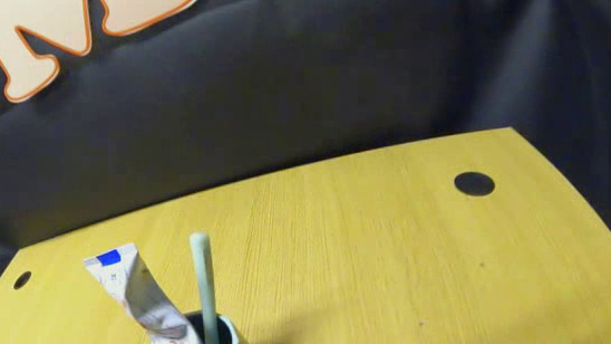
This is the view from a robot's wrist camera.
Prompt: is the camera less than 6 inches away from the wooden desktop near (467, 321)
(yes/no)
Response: no

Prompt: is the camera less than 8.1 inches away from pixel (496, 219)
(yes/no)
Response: no

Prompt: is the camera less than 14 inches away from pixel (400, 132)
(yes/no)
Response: no

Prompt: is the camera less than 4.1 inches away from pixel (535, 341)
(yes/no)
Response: no

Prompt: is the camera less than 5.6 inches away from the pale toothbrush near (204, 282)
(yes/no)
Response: no

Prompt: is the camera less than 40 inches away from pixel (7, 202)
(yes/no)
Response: yes

